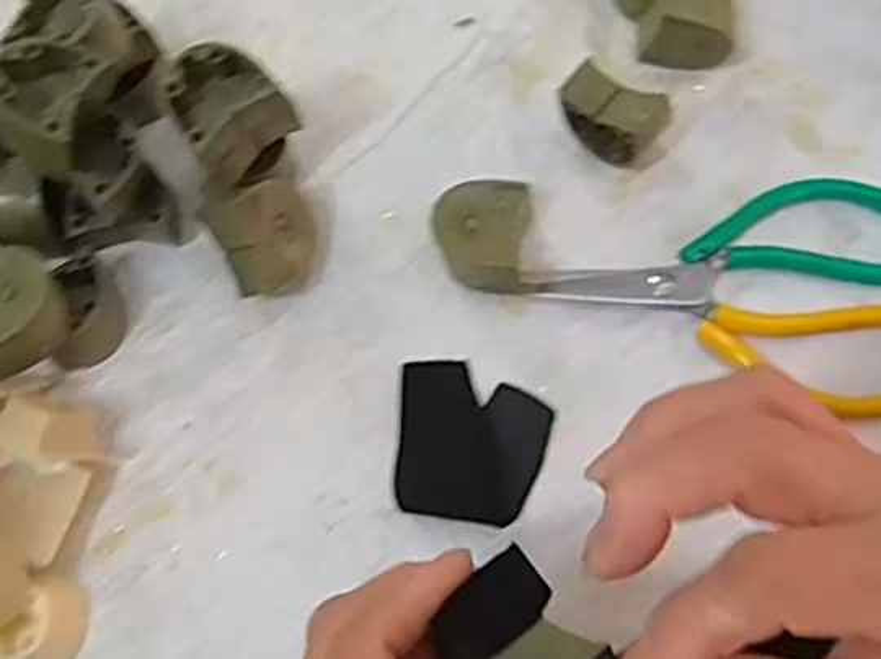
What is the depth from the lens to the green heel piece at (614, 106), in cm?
42.0
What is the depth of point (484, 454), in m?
0.382
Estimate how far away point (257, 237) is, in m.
0.399
